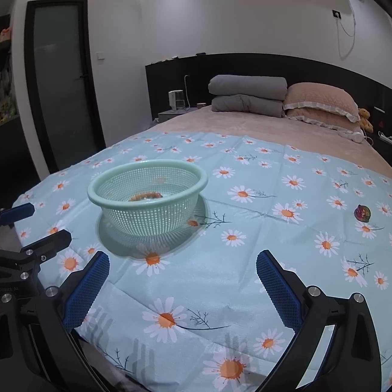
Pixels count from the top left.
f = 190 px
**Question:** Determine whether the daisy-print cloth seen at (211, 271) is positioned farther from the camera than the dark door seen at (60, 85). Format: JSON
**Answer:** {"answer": false}

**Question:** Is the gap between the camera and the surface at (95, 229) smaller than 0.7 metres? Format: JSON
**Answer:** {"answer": true}

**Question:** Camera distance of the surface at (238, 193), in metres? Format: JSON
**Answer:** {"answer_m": 0.388}

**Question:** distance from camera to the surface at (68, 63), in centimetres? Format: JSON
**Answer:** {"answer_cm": 107.4}

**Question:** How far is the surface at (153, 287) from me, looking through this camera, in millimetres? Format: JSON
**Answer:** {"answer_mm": 222}

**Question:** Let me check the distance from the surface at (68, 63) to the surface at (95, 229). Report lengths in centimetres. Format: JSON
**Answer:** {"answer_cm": 180.0}

